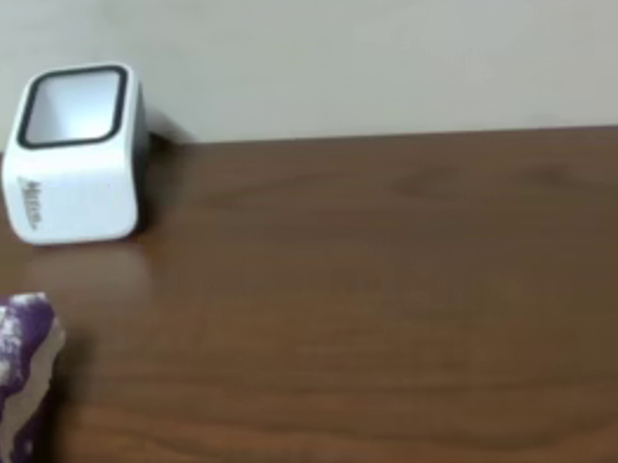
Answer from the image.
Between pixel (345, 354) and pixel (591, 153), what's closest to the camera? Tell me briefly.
Out of pixel (345, 354) and pixel (591, 153), closest to the camera is pixel (345, 354).

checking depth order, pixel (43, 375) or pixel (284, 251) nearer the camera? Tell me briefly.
From the camera's viewpoint, the closer of pixel (43, 375) and pixel (284, 251) is pixel (43, 375).

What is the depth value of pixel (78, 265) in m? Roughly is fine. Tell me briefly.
Pixel (78, 265) lies at roughly 0.48 m from the camera.

